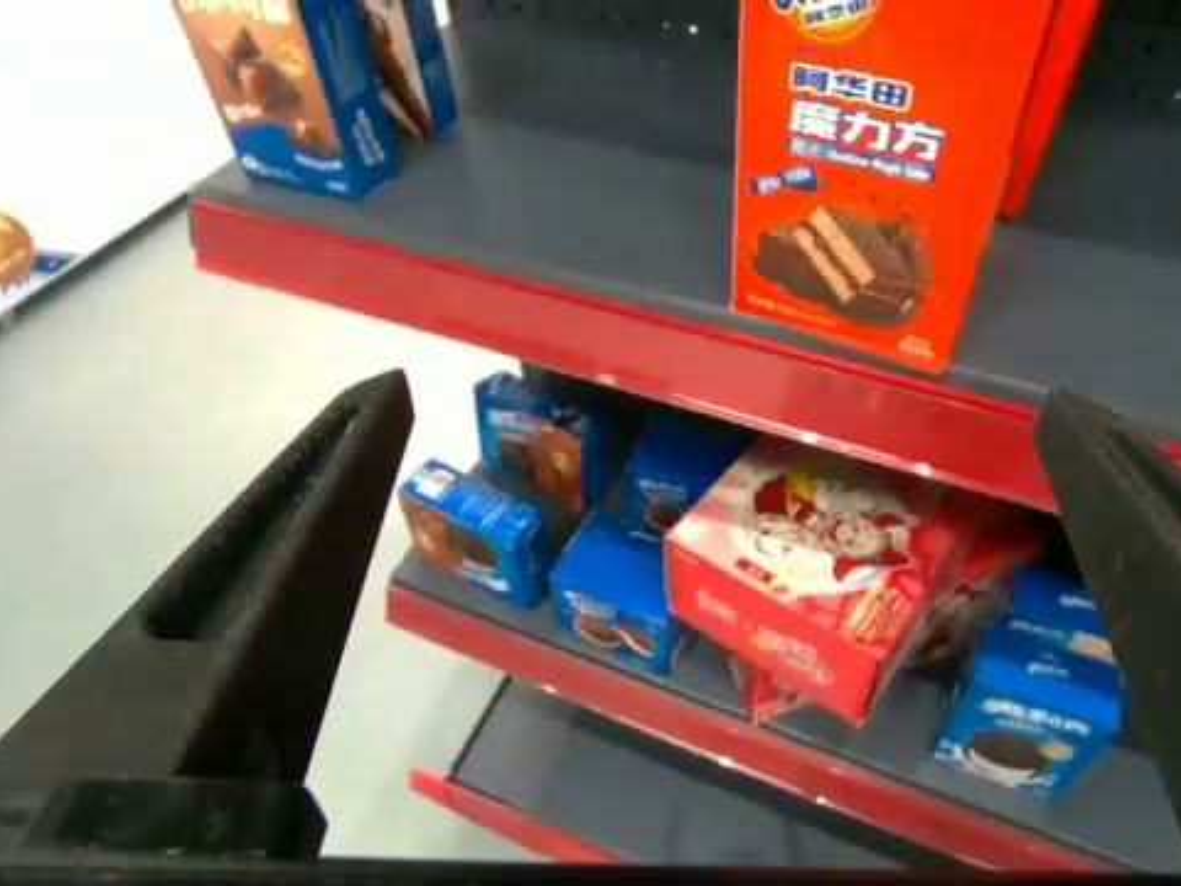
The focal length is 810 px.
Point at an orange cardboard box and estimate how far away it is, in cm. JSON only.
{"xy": [886, 82], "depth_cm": 26.6}
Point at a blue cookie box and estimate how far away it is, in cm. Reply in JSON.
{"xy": [606, 579], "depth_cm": 67.9}
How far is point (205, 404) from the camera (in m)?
1.895
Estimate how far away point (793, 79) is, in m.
0.281
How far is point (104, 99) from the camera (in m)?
2.313
